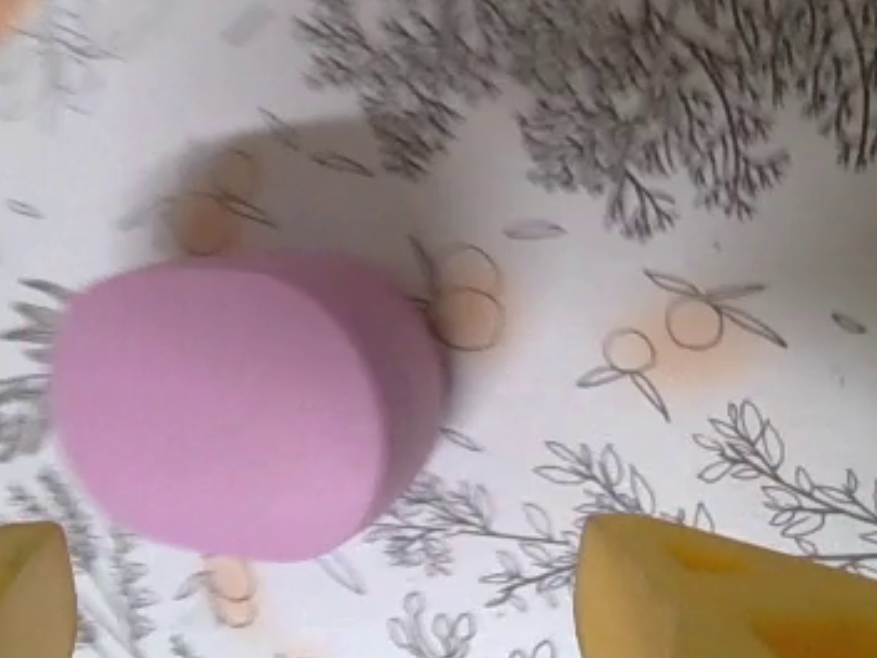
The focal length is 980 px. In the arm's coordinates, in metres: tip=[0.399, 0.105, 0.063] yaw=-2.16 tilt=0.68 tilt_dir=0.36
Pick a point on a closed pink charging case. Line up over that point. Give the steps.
Closed pink charging case: pixel (245, 400)
Spot straight below the gripper: (517, 427)
Error right in the image ≈ -0.028 m
Error up in the image ≈ 0.006 m
Image right, in the arm's axes = (cos(yaw), sin(yaw)) = (cos(-2.16), sin(-2.16)) = (-0.556, -0.831)
Image up, in the arm's axes = (-sin(yaw), cos(yaw)) = (0.831, -0.556)
Move = error right × image right + error up × image up = -0.028 × (-0.556, -0.831) + 0.006 × (0.831, -0.556) = (0.021, 0.020) m
Target = tip + move = (0.399, 0.105) + (0.021, 0.020) = (0.420, 0.125) m
Length of the move = √(0.021² + 0.020²) = 0.029 m
Lined up before the move (within 0.02 m)? 0.029 ≥ 0.02, so no
